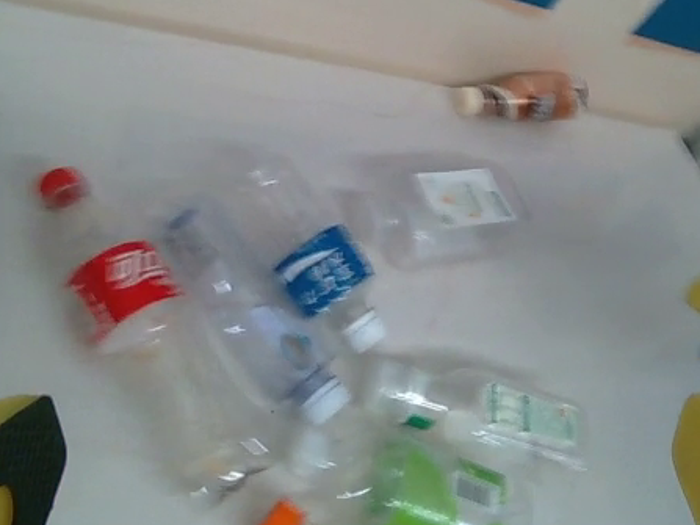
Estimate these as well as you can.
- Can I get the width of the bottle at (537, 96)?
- 5.4 centimetres.
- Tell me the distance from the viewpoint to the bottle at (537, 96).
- 70.9 centimetres.
